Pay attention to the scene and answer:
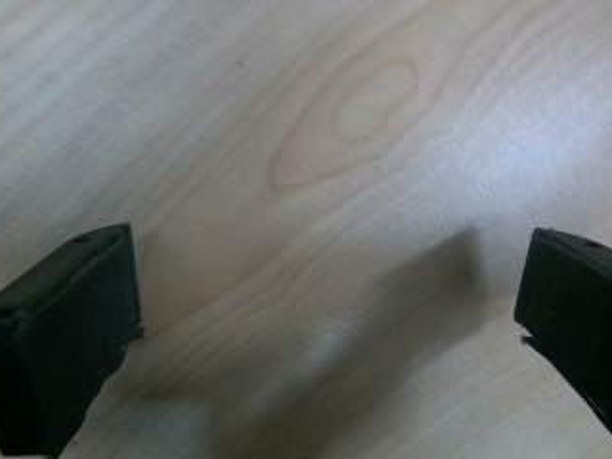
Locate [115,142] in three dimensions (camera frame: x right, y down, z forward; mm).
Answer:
(-44, -20, 94)

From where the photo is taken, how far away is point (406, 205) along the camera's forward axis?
0.341 feet

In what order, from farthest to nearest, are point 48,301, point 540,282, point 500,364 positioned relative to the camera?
1. point 500,364
2. point 540,282
3. point 48,301

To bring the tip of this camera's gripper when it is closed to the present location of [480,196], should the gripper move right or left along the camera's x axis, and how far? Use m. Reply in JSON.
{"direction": "right", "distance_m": 0.038}

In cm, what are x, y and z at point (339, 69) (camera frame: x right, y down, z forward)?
(0.8, -3.8, 9.9)

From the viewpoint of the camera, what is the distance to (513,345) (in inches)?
4.33

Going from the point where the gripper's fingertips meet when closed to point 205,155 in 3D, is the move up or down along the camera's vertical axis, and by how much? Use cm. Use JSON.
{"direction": "up", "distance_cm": 2.4}

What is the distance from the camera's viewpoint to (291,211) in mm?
101

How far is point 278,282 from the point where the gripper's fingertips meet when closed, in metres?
0.02

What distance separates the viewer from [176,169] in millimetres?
97

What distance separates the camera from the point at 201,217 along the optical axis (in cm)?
9.8

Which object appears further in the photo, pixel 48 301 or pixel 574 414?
pixel 574 414

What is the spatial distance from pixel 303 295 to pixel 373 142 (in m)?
0.04

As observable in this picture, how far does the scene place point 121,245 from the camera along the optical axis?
7.8cm

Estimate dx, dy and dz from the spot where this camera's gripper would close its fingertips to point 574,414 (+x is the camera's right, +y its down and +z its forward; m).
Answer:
(0.067, 0.043, 0.001)

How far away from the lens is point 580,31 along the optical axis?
0.10 meters

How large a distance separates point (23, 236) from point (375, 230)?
84mm

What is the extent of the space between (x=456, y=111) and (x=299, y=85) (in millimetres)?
39

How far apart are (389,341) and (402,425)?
0.02 m

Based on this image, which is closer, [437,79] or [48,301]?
[48,301]

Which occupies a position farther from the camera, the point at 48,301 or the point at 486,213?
the point at 486,213

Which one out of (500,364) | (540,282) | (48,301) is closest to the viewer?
(48,301)

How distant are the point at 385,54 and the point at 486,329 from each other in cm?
7.4

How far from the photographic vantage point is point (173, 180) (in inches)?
3.81

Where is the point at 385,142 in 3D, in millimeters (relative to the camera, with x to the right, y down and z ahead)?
(19, -21, 102)

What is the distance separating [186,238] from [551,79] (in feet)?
0.32

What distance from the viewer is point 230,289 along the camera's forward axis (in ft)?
0.33
